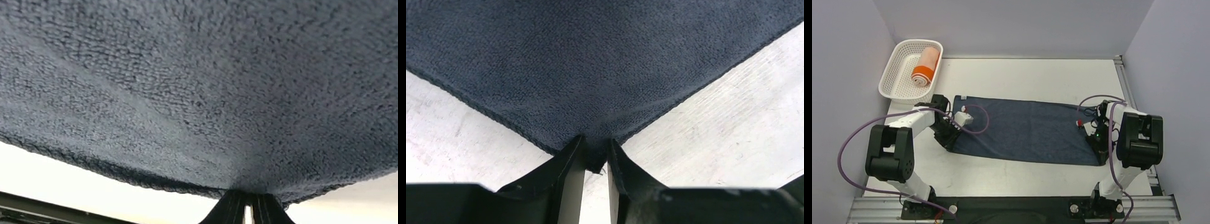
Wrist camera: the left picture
distance gripper fingertips→the navy towel located at (250,49)?
[a] 9 centimetres
[b] 18 centimetres
[c] 6 centimetres
[d] 13 centimetres
[a] 9 centimetres
